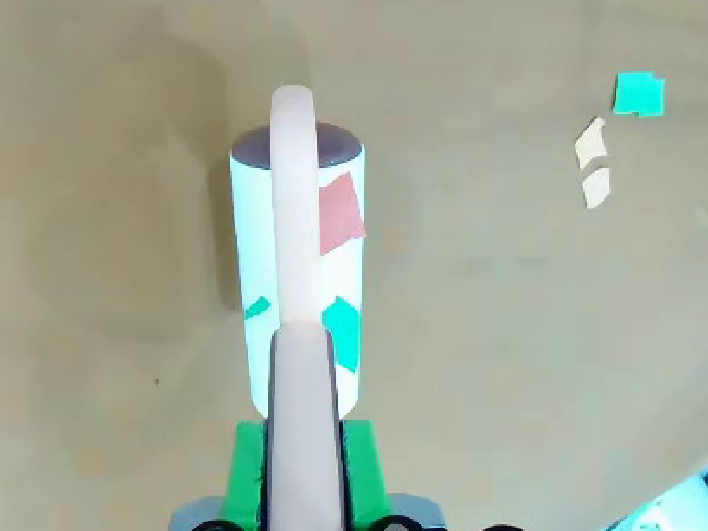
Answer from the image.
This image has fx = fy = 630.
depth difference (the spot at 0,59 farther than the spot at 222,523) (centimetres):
7.2
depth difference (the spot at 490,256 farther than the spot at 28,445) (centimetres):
7.3
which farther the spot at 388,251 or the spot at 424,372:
spot at 424,372
